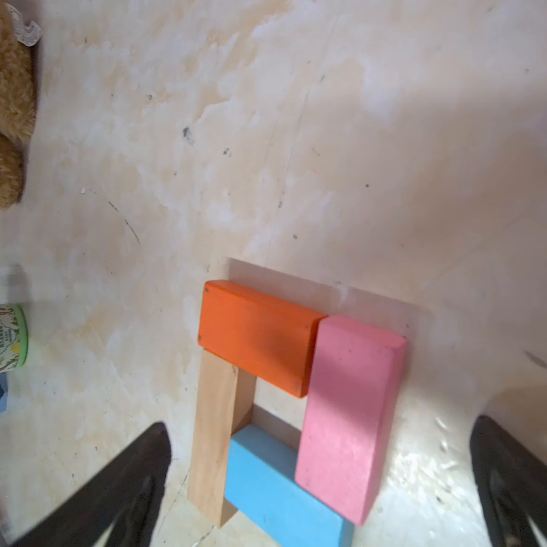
quick check: the light pink block at (358, 352) left or right of the tool tip
Tell me briefly. Easy: right.
How do I reposition the tool tip sideways and up or down so it's aimed at the light blue block at (291, 515) in cm? Tell me briefly. 0.9 centimeters left and 4.7 centimeters down.
How much do the fingers need to go left or right to get in line with the tan wooden stem block at (224, 403) in cm? Tell me briefly. 4.1 centimeters left or so.
